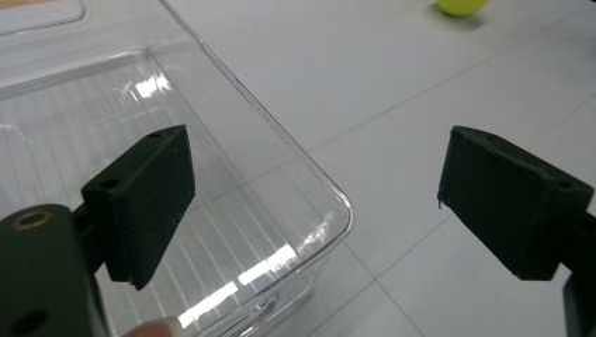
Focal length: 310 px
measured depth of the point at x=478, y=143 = 0.08m.
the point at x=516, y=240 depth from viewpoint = 0.07m.
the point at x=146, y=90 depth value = 0.23m.
